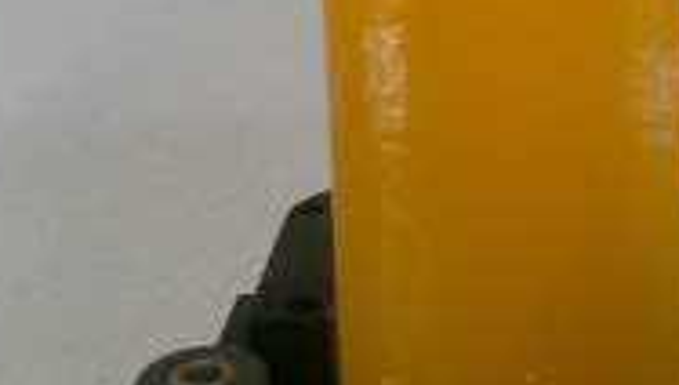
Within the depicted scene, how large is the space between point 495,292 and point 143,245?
10.5 centimetres

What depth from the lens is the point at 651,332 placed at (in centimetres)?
6.9

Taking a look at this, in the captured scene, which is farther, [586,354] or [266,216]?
[266,216]

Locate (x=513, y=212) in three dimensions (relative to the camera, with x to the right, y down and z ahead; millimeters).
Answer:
(16, 2, 72)

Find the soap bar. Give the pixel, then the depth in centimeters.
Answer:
(524, 314), 7.1 centimeters

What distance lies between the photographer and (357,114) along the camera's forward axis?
7.6 centimetres

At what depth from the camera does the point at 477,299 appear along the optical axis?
7.1 cm

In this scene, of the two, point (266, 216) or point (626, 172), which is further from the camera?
point (266, 216)

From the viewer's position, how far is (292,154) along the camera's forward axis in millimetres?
166

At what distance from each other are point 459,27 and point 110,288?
0.107 metres

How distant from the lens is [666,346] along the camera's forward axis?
0.227 feet

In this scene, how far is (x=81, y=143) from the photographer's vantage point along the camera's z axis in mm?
169

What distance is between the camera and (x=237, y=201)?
164 millimetres

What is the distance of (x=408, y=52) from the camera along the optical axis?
7.6cm

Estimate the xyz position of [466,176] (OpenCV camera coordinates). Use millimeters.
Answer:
(12, -1, 73)

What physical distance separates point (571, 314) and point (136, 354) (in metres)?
0.107

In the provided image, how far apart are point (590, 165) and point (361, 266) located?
0.077 feet
